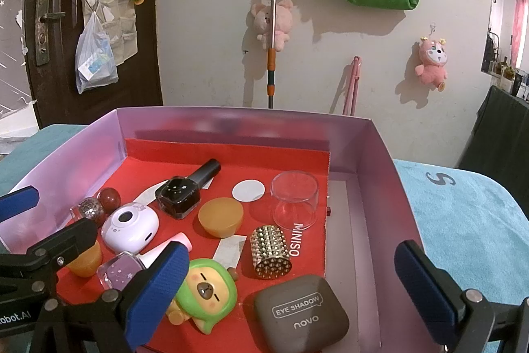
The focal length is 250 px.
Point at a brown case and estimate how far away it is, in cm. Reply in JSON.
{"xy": [302, 317], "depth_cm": 12.1}
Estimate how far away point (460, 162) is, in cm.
124.2
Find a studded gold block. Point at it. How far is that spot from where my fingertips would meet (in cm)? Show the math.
Where the fingertips would meet: pixel (292, 240), depth ≈ 12.9 cm
Studded gold block: pixel (270, 257), depth ≈ 14.9 cm
Ahead = object depth − fingertip depth = 14.9 − 12.9 = 2.0 cm
Right of the fingertips ≈ -1.3 cm
Down from the fingertips ≈ 1.7 cm
Total distance = √(ahead² + right² + down²) = √(2.0² + (-1.3)² + 1.7²) = 2.9 cm
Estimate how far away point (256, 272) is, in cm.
15.5
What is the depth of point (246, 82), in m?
1.19
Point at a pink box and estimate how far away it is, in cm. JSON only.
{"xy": [388, 343], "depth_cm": 11.3}
